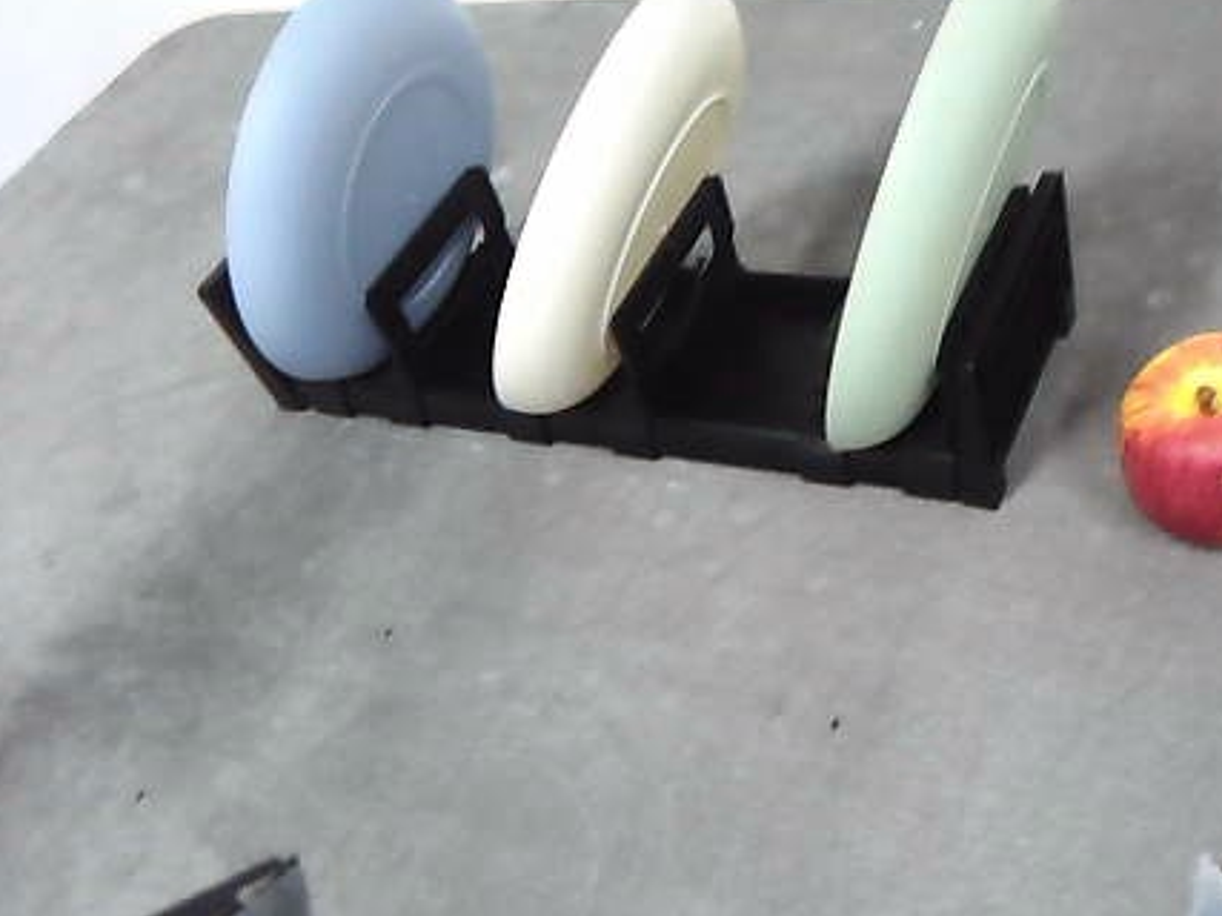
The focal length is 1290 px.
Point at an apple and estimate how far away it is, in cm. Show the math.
Location: (1220, 416)
Edge pixels: (1220, 333), (1220, 545)
Span in pixels = 545 − 333 = 212 px
True span ≈ 7.6 cm
Depth = focal length × true span ÷ span in pixels = 1290 × 7.6 ÷ 212 = 46.2 cm
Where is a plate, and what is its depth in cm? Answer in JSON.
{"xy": [367, 115], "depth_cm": 54.0}
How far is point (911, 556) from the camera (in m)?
0.524
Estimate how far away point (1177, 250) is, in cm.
59.1
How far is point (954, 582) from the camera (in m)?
0.512
